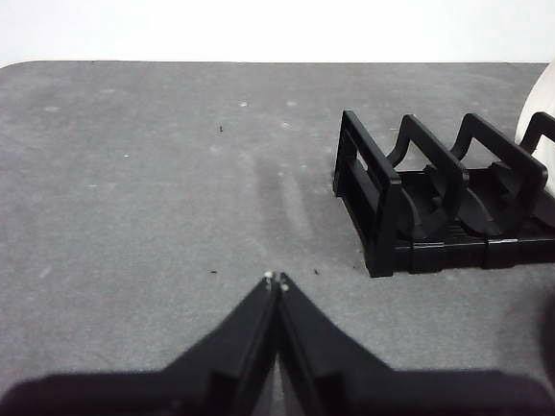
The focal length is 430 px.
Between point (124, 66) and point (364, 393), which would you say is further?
point (124, 66)

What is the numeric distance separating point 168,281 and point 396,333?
150 millimetres

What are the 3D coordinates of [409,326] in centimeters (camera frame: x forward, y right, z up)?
(27.1, 8.1, -7.3)

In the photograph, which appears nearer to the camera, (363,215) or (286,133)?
(363,215)

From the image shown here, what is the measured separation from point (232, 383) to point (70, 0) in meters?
0.743

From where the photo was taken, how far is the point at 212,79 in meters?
0.643

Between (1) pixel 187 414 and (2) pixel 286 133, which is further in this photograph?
(2) pixel 286 133

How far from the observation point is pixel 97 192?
0.378 m

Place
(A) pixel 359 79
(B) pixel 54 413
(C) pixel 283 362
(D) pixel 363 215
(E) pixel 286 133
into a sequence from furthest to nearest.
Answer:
(A) pixel 359 79
(E) pixel 286 133
(D) pixel 363 215
(C) pixel 283 362
(B) pixel 54 413

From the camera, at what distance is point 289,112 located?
54.6 cm

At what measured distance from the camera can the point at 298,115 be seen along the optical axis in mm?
541

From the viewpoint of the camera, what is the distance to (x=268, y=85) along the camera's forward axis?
62.7cm

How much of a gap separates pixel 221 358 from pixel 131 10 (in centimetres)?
71.1

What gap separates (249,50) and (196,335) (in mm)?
578

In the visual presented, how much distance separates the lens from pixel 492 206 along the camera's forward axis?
0.356 metres

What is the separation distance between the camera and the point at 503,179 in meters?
0.386

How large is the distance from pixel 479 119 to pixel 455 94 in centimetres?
29.6

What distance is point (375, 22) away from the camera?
28.50 inches

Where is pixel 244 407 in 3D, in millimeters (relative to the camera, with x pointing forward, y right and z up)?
(80, -6, -36)

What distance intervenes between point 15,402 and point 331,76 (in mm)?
674

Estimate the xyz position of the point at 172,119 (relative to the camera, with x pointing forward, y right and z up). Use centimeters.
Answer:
(51.4, -12.4, 10.5)

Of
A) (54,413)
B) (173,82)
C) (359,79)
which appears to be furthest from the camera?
(359,79)

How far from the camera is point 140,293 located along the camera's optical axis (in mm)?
283
